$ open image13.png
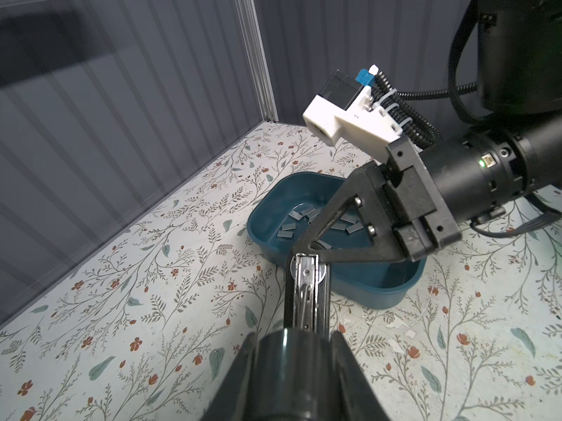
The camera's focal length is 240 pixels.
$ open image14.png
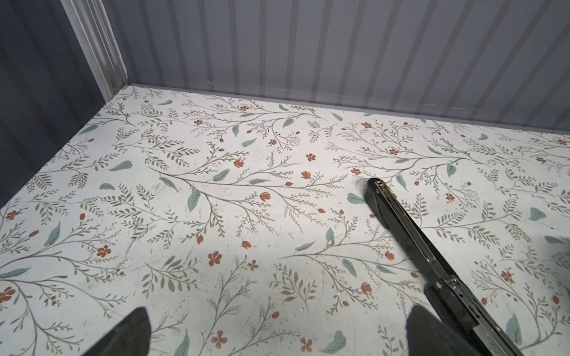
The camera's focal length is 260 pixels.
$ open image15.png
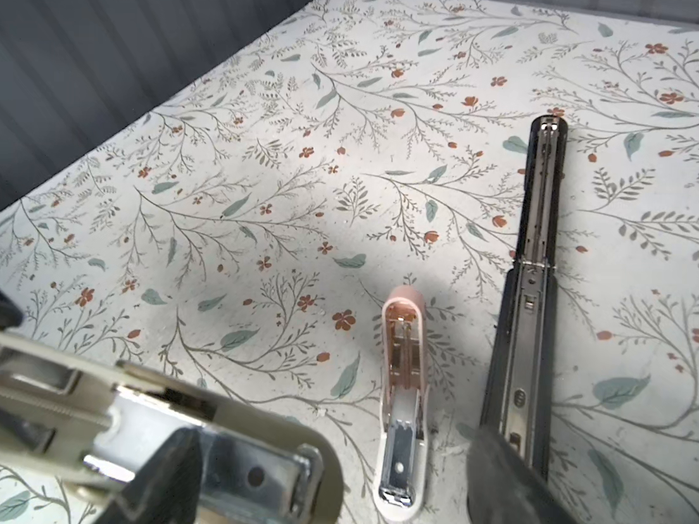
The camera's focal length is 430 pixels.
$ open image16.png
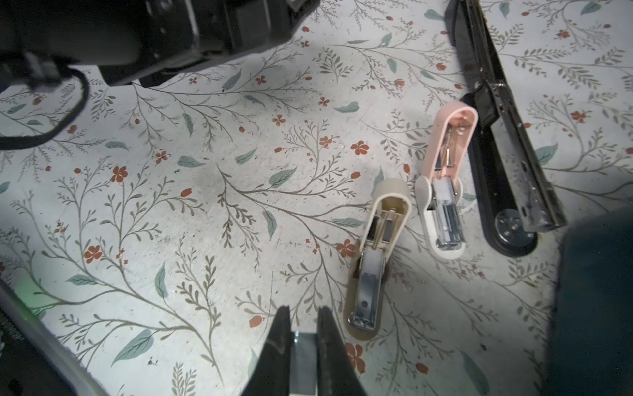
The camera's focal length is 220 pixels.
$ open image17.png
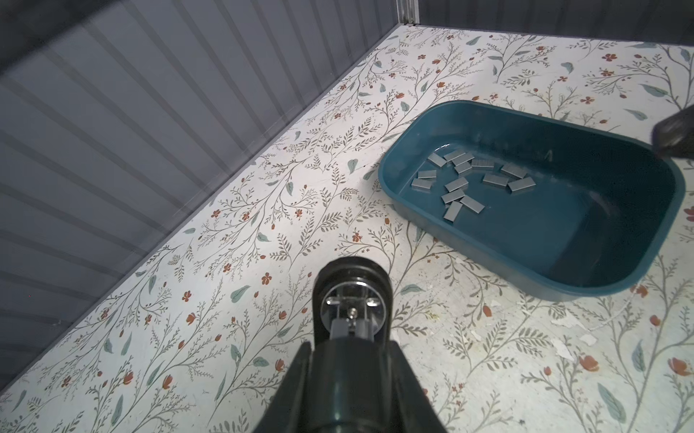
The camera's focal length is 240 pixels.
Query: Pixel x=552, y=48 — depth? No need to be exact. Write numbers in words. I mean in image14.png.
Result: Forty-six centimetres.
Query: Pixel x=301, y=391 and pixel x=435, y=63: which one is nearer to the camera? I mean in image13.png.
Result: Pixel x=301, y=391.
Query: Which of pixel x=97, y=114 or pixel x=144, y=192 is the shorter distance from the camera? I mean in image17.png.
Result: Pixel x=97, y=114.
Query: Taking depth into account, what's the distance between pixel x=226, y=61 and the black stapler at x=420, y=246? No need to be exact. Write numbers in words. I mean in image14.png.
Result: Forty-six centimetres.
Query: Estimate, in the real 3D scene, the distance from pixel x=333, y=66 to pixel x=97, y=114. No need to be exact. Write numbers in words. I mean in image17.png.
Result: Forty-six centimetres.
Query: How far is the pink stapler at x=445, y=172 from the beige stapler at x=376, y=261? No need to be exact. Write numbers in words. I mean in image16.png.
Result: Nine centimetres.
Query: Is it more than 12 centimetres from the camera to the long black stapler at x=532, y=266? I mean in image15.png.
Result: Yes.
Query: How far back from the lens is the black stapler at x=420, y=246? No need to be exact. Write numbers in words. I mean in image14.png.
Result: Thirty centimetres.
